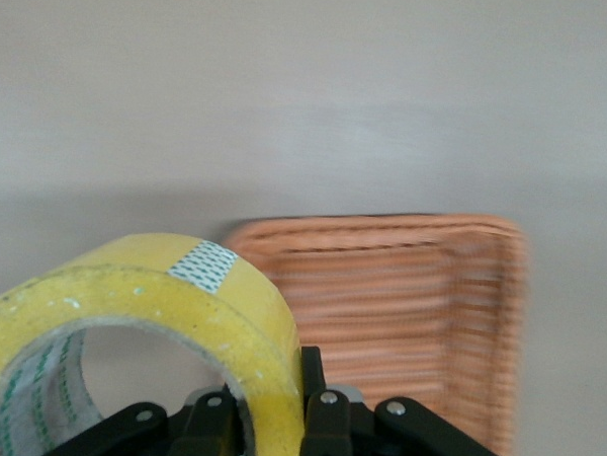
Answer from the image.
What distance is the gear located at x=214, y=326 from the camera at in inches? There isn't a gear in this view.
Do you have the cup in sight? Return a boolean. False
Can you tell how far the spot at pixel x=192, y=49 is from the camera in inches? Approx. 12.4 inches
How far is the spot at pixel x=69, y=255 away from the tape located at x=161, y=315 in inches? Approx. 11.0 inches
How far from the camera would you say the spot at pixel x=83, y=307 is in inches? Approx. 3.9 inches
